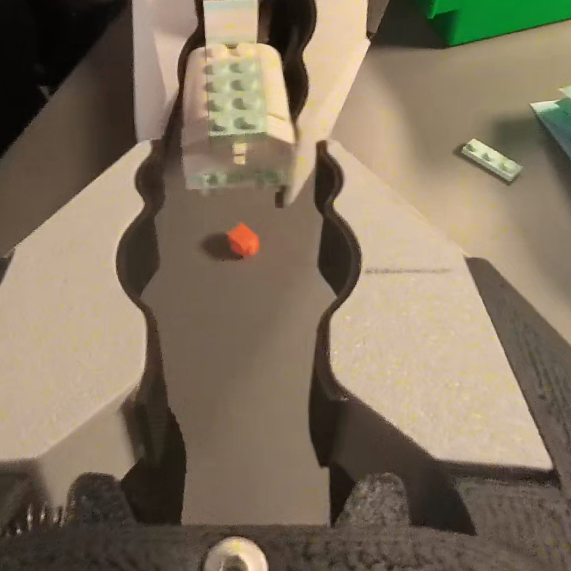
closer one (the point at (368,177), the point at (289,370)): The point at (368,177).
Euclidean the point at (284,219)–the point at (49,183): 0.112 m.
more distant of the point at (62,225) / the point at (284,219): The point at (284,219).
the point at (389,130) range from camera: 0.250 m.
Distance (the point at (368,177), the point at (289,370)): 0.099 m.
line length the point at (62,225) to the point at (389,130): 0.187 m.
